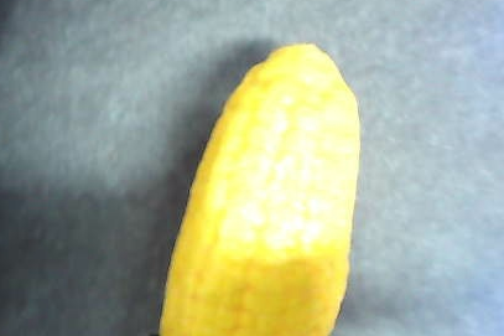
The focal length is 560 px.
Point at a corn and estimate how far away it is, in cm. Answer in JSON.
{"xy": [258, 270], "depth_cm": 10.0}
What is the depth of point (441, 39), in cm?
13.6
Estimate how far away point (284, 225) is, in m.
0.101
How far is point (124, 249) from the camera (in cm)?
15.2
